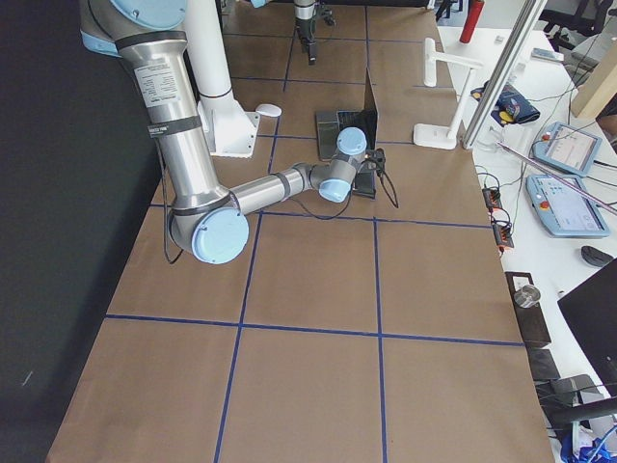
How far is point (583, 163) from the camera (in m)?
1.501
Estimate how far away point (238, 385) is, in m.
0.932
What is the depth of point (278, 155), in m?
1.414
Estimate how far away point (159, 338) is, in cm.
100.3
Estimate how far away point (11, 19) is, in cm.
71.8
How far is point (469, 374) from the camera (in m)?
0.946
